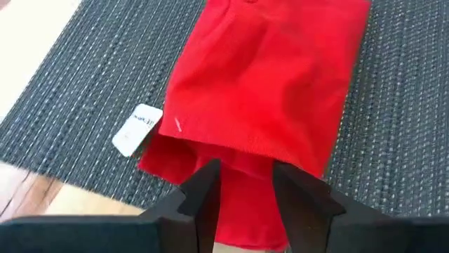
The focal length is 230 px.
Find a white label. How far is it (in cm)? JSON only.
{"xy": [139, 124], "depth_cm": 16.8}
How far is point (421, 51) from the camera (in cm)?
21.1
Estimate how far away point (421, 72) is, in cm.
20.5
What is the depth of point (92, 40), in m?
0.194
